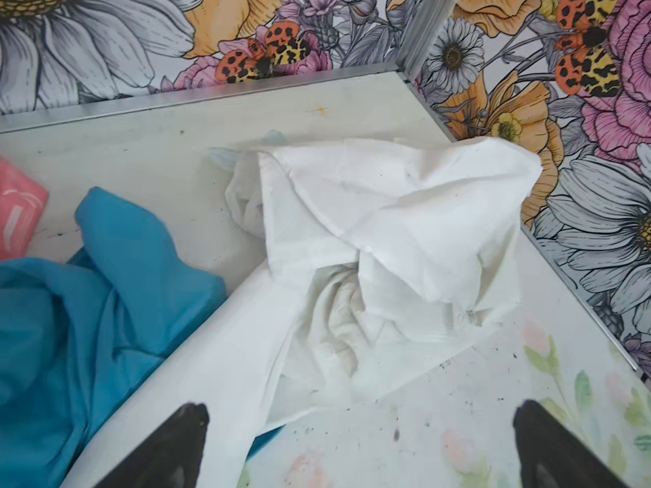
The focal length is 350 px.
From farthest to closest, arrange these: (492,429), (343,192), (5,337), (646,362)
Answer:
(646,362)
(492,429)
(343,192)
(5,337)

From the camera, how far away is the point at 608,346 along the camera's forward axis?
474 mm

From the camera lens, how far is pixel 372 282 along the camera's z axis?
348mm

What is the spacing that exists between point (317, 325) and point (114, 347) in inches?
6.60

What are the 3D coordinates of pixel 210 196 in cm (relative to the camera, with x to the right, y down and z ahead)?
(-12.9, -5.2, 41.5)

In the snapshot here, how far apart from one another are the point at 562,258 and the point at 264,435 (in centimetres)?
55.3

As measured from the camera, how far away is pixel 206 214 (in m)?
0.404

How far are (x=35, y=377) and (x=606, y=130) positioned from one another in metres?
0.664

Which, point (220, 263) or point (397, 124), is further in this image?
point (397, 124)

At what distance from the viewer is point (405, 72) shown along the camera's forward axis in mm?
694

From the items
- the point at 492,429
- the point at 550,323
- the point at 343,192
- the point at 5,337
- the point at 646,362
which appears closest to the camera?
the point at 5,337

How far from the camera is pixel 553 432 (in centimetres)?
7.6

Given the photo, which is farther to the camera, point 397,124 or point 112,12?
point 397,124

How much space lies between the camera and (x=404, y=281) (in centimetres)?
34.3

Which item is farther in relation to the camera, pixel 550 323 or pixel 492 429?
pixel 550 323

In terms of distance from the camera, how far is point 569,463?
0.069m

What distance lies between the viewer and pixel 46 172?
378 millimetres

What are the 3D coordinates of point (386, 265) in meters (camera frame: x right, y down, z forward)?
(0.061, 0.019, 0.341)

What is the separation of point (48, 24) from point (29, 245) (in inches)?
8.01

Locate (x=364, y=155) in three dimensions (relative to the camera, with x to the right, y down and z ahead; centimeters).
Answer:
(4.4, -9.1, 37.6)

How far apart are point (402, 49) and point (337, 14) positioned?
0.645ft

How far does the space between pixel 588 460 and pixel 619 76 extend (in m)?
0.560

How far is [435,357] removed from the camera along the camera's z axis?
15.55 inches
